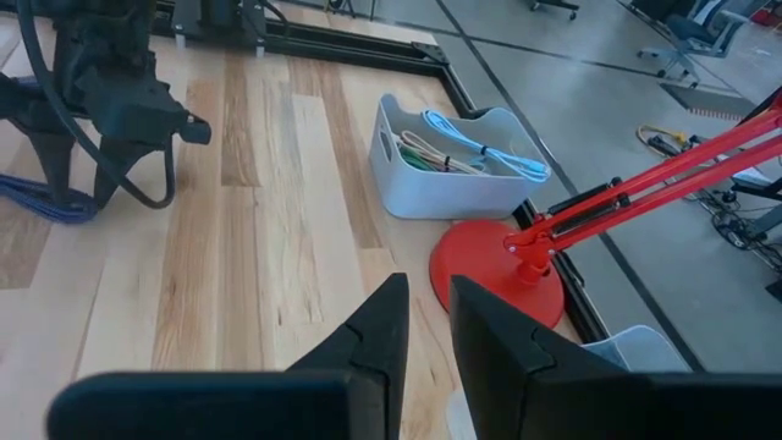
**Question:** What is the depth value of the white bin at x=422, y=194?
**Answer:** 43.3cm or so.

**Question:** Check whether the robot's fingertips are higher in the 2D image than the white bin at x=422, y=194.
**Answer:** No.

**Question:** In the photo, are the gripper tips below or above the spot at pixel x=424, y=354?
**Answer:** The gripper tips appear above the spot at pixel x=424, y=354 in the photo.

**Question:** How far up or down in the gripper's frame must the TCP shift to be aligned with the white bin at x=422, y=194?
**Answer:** Shift 6.8cm down.

